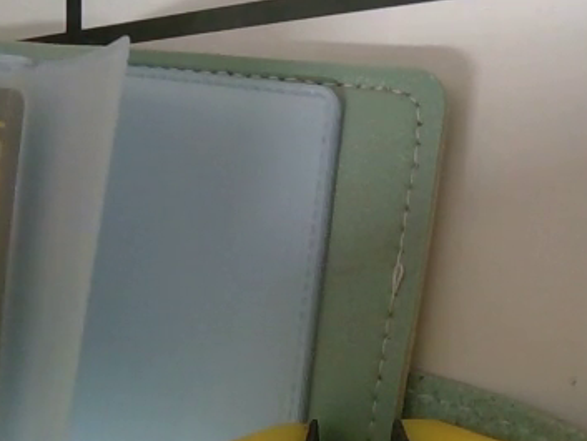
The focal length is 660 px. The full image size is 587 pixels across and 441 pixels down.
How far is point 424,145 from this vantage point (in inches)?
3.48

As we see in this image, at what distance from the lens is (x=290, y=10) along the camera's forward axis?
0.336 feet

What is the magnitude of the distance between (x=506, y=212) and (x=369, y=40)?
0.032 meters

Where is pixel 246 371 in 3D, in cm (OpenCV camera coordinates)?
(-0.7, 2.2, 9.9)

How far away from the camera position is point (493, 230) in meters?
0.087

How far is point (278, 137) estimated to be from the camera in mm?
97

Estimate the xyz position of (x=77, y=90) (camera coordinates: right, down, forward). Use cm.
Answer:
(-3.6, -2.2, 11.1)

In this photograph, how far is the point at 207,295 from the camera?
0.334 ft

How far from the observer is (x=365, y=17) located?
0.096 meters

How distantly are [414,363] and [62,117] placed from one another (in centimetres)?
7.0

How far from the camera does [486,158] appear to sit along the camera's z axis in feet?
0.288

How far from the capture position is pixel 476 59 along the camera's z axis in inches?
3.48

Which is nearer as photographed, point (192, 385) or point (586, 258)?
point (586, 258)

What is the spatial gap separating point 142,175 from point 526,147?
60 mm

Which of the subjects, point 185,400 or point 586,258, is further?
point 185,400

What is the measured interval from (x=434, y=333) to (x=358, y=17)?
0.047 metres
